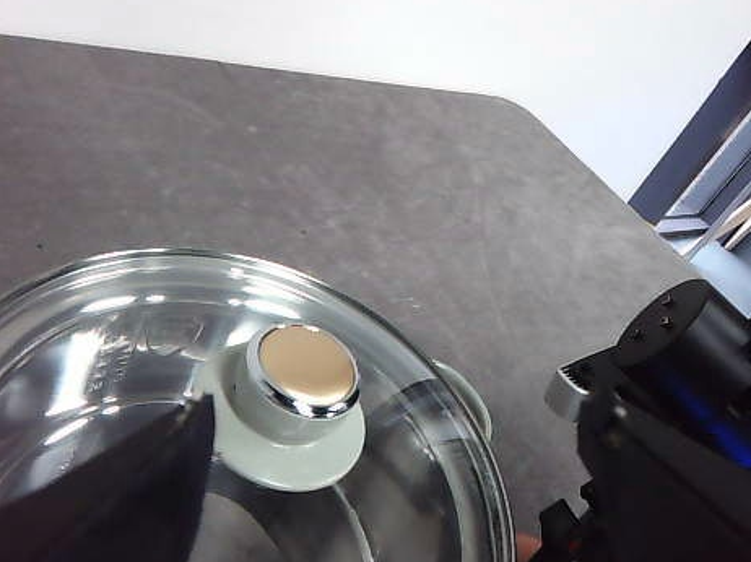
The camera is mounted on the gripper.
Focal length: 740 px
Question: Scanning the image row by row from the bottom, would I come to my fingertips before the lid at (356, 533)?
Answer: No.

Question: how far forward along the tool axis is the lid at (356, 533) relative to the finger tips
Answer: 20.4 cm.

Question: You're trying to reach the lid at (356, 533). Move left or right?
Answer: Left.

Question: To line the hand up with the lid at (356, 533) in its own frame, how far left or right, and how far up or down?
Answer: Left 2.3 cm and down 20.0 cm.

